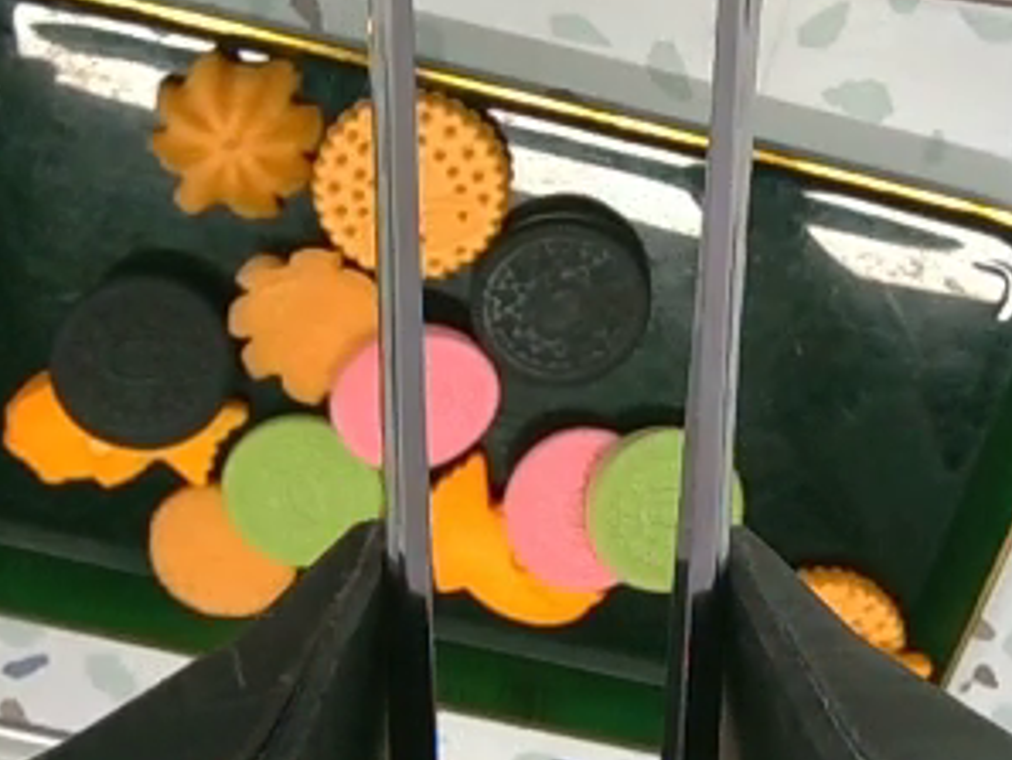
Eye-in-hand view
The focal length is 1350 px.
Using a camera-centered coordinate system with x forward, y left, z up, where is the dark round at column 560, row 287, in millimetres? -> 338, 2, 27
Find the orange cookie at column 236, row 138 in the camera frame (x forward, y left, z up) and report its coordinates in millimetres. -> 325, 80, 62
